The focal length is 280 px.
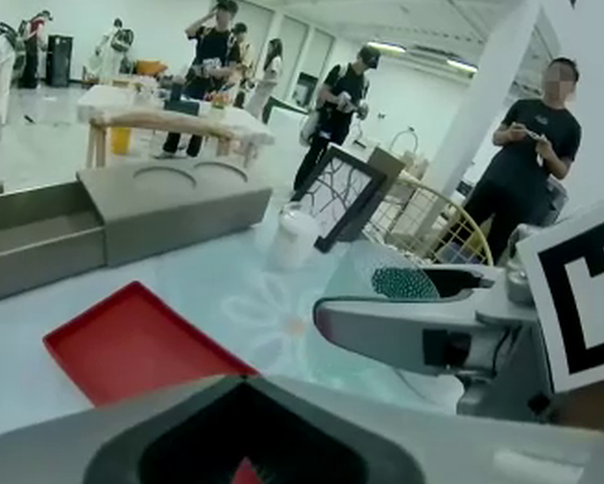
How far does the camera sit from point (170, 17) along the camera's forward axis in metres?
3.532

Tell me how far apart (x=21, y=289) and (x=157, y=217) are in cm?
15.2

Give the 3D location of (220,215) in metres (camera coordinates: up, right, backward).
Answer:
(0.034, -0.102, -0.342)

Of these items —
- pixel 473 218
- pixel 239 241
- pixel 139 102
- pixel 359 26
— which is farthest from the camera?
pixel 359 26

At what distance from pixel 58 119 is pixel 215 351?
12.612 feet

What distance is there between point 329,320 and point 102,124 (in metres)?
0.696

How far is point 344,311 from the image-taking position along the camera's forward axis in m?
0.155

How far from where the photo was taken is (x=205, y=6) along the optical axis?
372.1cm

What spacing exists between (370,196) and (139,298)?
1.148 feet

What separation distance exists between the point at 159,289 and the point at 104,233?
0.080m

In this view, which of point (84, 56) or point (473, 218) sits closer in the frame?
point (473, 218)

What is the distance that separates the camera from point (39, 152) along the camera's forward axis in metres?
1.751

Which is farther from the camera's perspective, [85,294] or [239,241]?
[239,241]

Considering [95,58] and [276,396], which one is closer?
[276,396]

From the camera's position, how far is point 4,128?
1798mm

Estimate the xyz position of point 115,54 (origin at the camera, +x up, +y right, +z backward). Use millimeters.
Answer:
(3060, -2827, -3284)

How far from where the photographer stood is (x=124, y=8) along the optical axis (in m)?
3.059

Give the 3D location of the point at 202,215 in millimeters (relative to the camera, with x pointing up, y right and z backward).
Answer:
(32, -117, -315)

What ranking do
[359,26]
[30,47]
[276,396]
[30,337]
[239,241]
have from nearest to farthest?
[276,396] < [30,337] < [239,241] < [30,47] < [359,26]

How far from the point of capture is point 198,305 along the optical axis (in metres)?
0.264

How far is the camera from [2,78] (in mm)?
1564

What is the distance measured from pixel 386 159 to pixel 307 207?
6.11 inches

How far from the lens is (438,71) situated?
399.5 cm
